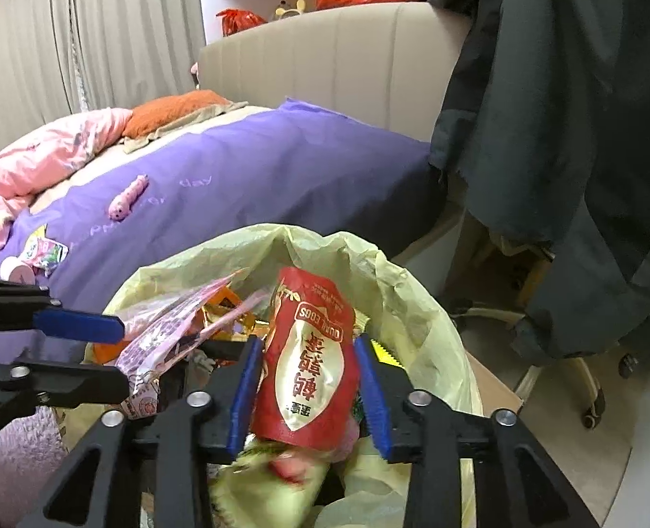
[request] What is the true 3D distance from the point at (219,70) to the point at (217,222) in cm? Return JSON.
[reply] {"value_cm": 120.7}
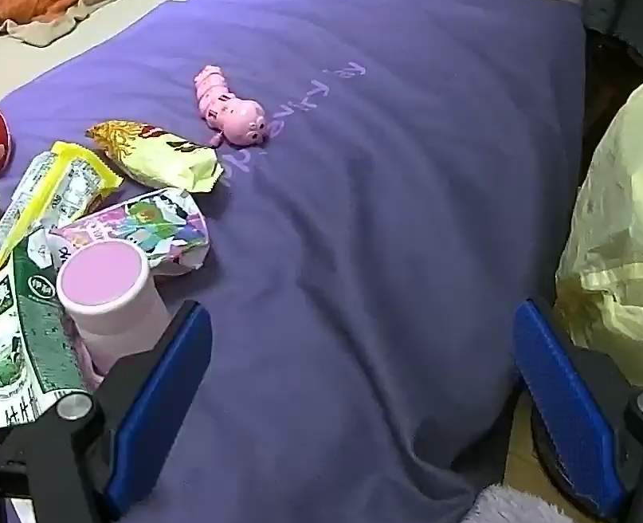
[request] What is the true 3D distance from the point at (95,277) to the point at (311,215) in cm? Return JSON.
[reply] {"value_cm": 14.6}
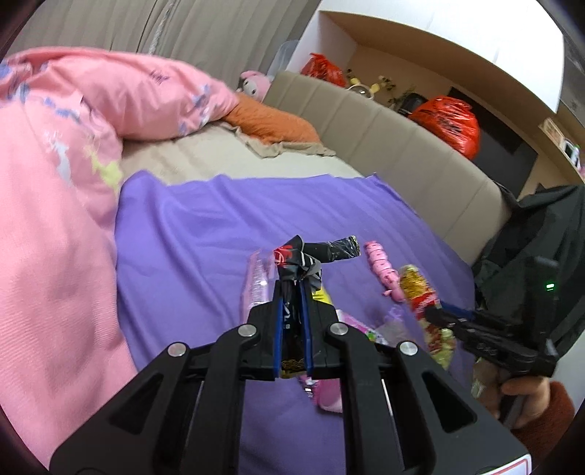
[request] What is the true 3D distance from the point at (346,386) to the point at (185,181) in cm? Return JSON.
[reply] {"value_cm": 39.6}
